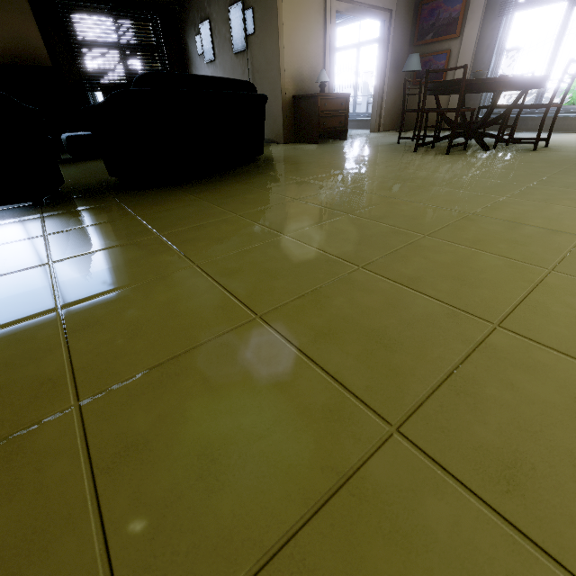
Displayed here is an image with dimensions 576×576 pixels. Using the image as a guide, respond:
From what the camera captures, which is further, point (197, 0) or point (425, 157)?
point (197, 0)

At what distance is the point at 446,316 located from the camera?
0.89 meters

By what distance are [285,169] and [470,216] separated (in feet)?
6.95

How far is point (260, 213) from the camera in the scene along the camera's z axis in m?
1.86

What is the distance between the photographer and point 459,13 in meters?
5.88

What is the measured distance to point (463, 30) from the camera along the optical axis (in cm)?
594

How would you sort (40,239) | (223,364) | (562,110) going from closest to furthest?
(223,364)
(40,239)
(562,110)

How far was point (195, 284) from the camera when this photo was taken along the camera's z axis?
112 cm

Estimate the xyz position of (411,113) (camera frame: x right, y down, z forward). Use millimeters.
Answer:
(3140, -4419, 7309)

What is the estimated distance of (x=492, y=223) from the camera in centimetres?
154

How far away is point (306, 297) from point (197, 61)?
865 centimetres

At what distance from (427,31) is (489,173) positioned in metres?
6.15

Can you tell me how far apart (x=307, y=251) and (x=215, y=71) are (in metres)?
7.45

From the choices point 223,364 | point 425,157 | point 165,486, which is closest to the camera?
point 165,486

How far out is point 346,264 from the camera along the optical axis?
1.21 meters

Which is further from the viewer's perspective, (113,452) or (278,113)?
(278,113)

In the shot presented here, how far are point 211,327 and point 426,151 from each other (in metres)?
4.25

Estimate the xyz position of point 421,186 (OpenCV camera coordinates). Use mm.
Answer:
(1063, -805, 2291)

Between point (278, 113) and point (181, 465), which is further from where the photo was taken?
point (278, 113)

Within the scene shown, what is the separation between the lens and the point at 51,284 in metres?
1.17

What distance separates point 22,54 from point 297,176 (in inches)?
277

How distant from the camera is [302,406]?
638 millimetres

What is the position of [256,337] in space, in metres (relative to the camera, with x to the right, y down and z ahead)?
(-0.09, 0.15, 0.84)
